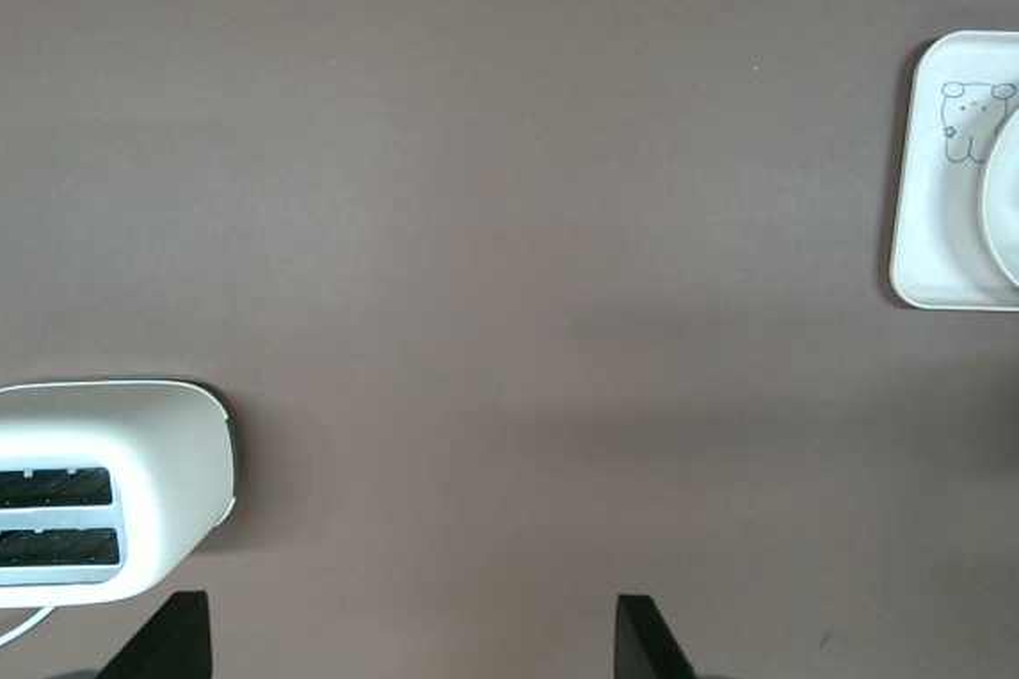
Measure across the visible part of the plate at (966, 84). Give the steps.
Actual size ≈ 21.9 cm
Edge pixels: (954, 34), (954, 308)
Apparent size = 308 - 34 = 274 px
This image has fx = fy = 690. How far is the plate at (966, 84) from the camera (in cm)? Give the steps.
Depth = focal length · actual size / apparent size = 690 · 21.9 / 274 = 55.1 cm
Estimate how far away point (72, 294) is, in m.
0.569
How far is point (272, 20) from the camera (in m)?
0.539
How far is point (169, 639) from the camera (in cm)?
13.0
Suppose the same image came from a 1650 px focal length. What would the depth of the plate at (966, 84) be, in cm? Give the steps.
Depth = focal length · actual size / apparent size = 1650 · 21.9 / 274 = 131.9 cm
